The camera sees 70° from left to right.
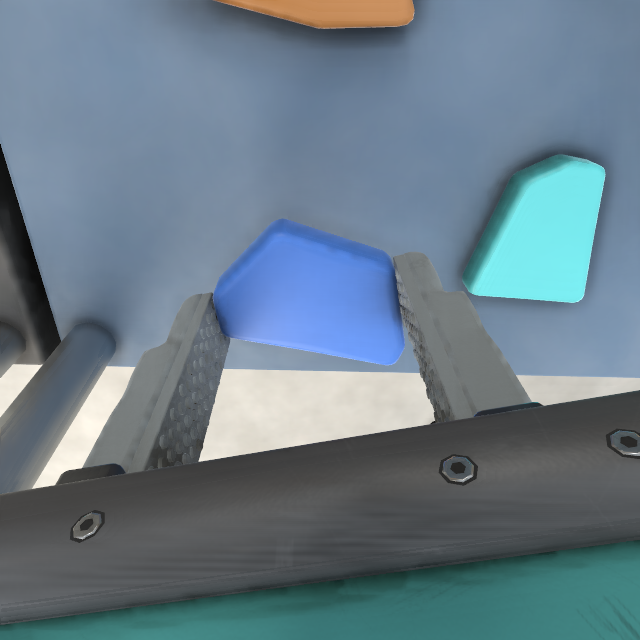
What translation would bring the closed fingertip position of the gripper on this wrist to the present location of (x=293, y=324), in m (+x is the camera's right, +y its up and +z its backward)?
(-0.004, -0.008, 0.006)

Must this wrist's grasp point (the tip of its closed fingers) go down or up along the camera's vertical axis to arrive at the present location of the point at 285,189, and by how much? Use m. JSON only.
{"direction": "up", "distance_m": 0.045}

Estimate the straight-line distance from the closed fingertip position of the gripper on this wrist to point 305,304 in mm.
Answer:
10

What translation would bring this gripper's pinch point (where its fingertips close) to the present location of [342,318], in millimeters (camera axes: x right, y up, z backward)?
(11, -6, 7)

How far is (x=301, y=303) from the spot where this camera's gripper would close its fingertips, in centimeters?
1.0

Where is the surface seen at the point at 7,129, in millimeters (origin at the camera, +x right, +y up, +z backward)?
(-114, 70, -167)

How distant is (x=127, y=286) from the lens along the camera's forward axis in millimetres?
202

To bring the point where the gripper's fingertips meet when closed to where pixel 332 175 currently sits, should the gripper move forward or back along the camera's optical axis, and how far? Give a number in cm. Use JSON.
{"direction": "forward", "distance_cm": 2.6}

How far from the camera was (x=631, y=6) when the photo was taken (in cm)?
15.1

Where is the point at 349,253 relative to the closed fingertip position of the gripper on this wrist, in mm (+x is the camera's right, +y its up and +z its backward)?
(13, 13, 17)

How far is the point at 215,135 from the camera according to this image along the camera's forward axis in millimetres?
170

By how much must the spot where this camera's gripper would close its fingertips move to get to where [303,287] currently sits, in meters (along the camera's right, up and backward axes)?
(-0.001, 0.003, 0.013)

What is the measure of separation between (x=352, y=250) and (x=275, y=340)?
3.9 centimetres

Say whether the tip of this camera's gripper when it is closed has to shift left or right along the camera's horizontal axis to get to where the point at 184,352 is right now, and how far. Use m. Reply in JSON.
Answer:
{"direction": "left", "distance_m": 0.032}

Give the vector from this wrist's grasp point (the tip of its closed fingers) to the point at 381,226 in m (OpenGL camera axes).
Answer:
(0.030, 0.032, -0.037)

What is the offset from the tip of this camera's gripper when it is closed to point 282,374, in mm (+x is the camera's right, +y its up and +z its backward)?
(-103, -163, -1155)

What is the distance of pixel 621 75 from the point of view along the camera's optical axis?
0.162 meters

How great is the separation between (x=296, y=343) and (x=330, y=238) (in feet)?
0.119

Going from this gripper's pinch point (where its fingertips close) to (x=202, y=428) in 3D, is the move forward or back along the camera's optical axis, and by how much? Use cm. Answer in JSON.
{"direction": "back", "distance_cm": 3.4}

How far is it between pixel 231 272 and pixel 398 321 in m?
0.055
